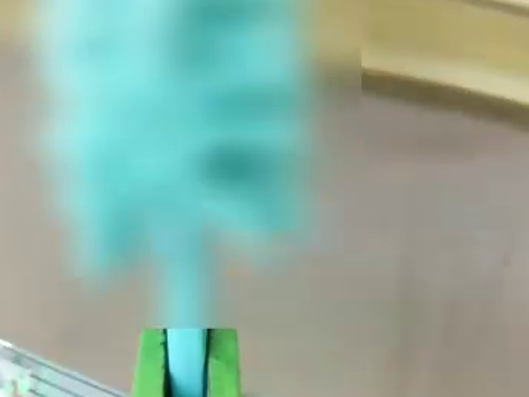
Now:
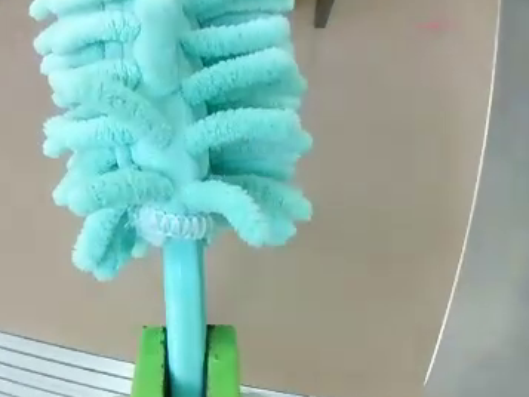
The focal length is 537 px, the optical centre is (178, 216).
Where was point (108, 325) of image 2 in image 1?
out of view
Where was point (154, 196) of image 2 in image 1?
moved
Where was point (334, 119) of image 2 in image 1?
out of view
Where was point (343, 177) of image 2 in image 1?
out of view
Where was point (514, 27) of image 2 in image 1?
out of view
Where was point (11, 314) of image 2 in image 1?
out of view
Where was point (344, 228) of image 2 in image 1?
out of view
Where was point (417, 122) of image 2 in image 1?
out of view
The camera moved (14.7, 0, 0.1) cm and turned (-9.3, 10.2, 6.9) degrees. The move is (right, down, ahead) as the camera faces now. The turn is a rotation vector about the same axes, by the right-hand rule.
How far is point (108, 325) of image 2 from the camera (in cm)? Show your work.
In image 1: out of view, so can't triangulate
Estimated depth ≈ 64.2 cm
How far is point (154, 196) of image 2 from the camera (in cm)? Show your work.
In image 1: it moved, so can't triangulate
Estimated depth ≈ 11.3 cm
